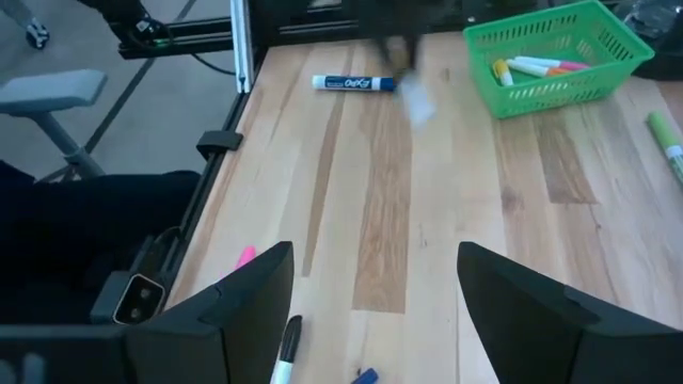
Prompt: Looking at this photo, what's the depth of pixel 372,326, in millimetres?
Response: 290 millimetres.

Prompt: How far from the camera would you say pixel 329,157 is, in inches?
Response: 16 inches.

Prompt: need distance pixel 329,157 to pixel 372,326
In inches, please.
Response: 8 inches.

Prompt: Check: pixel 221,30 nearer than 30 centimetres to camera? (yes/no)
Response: No.

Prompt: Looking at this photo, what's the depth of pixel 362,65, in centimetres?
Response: 48 centimetres.

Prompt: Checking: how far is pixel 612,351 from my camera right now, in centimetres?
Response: 5 centimetres.

